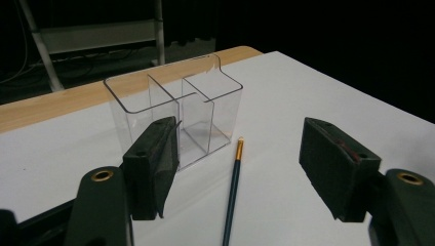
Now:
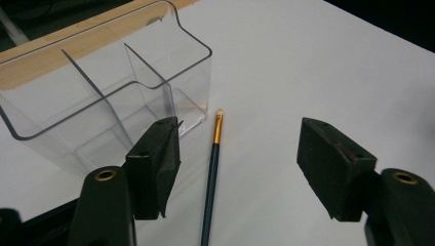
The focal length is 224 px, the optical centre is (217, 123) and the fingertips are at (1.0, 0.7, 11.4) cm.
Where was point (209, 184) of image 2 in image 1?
[231, 188]
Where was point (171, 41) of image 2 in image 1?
[212, 81]
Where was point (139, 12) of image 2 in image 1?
[195, 61]
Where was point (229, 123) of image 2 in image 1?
[247, 148]
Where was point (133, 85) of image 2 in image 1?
[194, 95]
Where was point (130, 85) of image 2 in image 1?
[192, 95]
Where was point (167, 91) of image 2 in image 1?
[211, 107]
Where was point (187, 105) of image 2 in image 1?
[215, 132]
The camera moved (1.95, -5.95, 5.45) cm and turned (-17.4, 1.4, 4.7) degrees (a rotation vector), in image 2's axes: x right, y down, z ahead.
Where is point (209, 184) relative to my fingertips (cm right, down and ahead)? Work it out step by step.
Same point in image 1: (231, 188)
Lens distortion: small
Corrected for the turn = (231, 188) rotated by (17.4, -1.4, -4.7) degrees = (227, 117)
Disparity in y = 117 - 184 = -67 px
Pixels from centre = 117 - 123 = -6 px
Depth = (focal length * move down - pixels from centre * move ahead) / disparity = (224 * (-5.95) - (-6) * 5.45) / (-67) = (-1332.8 - (-32.7)) / (-67) = -1300.1 / (-67) = 19.4 cm
Right of the camera = (x - centre x) * depth / focal length = (209 - 217) * 19.4 / 224 = -0.7 cm
Down from the camera = (y - centre y) * depth / focal length = (184 - 123) * 19.4 / 224 = 5.3 cm
Offset = (right, down, depth) - fingertips = (-0.7, 5.3, 19.4) - (1.0, 0.7, 11.4) = (-1.7, 4.6, 8.0) cm
Between the fingers? no
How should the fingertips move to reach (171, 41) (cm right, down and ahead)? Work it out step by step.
Same point in image 1: (212, 81)
Lens distortion: small
Corrected for the turn = (212, 81) rotated by (17.4, -1.4, -4.7) degrees = (199, 5)
Disparity in y = 5 - 41 = -36 px
Pixels from centre = 5 - 123 = -118 px
Depth = (focal length * move down - pixels from centre * move ahead) / disparity = (224 * (-5.95) - (-118) * 5.45) / (-36) = (-1332.8 - (-643.1)) / (-36) = -689.7 / (-36) = 19.2 cm
Right of the camera = (x - centre x) * depth / focal length = (171 - 217) * 19.2 / 224 = -3.9 cm
Down from the camera = (y - centre y) * depth / focal length = (41 - 123) * 19.2 / 224 = -7.0 cm
Offset = (right, down, depth) - fingertips = (-3.9, -7.0, 19.2) - (1.0, 0.7, 11.4) = (-4.9, -7.7, 7.8) cm
Between the fingers? no
